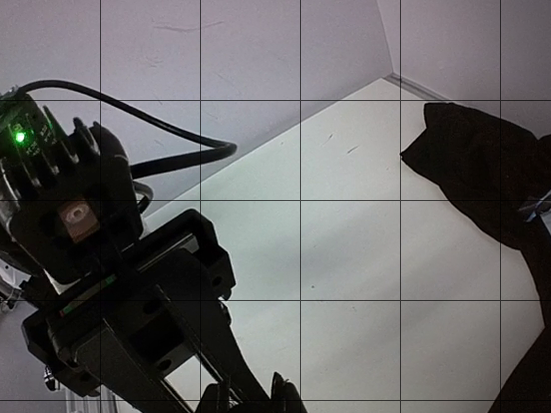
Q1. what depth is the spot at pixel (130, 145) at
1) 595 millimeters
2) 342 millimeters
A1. 1)

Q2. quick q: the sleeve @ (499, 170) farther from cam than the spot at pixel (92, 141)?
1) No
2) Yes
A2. 2)

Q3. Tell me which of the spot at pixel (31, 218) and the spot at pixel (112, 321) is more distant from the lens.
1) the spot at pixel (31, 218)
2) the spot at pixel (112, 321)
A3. 2)

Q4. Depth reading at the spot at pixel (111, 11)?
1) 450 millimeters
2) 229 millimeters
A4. 1)

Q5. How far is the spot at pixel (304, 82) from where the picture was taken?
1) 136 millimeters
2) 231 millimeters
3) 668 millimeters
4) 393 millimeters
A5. 3)

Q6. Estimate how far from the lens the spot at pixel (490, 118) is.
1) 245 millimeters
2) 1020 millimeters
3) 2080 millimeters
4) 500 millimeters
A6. 4)

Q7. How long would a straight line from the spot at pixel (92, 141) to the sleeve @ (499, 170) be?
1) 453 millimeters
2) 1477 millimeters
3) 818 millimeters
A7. 1)

